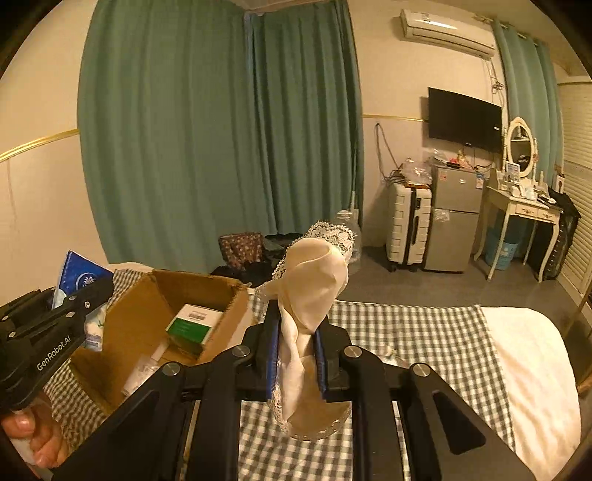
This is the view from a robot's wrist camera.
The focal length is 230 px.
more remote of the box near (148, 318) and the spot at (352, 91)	the spot at (352, 91)
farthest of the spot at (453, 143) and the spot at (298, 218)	the spot at (298, 218)
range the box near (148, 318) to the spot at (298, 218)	1.90 m
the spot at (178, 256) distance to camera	1.16 m
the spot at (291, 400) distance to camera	0.08 m
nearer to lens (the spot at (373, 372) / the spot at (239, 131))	the spot at (373, 372)
